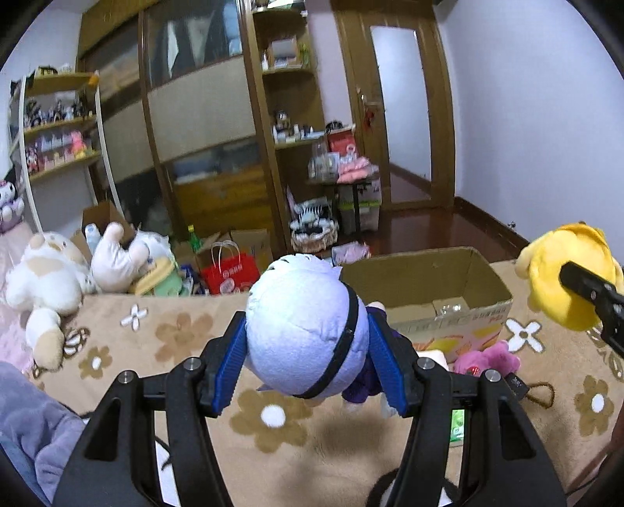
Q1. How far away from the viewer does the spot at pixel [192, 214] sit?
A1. around 4.7 feet

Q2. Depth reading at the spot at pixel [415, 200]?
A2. around 6.5 feet

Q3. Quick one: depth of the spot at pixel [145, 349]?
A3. around 1.3 feet

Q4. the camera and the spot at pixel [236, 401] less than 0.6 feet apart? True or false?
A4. false

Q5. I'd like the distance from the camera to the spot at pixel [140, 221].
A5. around 4.9 feet

